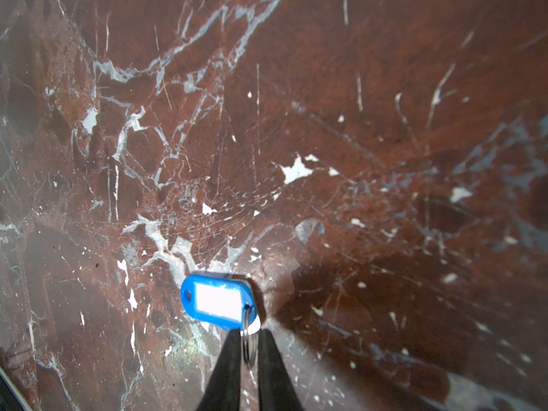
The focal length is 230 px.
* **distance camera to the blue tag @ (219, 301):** 0.11 m
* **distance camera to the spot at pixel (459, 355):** 0.08 m
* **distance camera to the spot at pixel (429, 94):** 0.08 m
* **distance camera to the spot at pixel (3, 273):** 0.26 m
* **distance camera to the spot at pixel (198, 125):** 0.11 m
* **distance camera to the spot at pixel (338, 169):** 0.09 m
